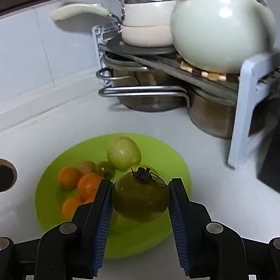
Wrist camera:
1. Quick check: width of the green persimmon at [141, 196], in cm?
2.7 cm
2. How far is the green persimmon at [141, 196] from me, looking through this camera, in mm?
103 mm
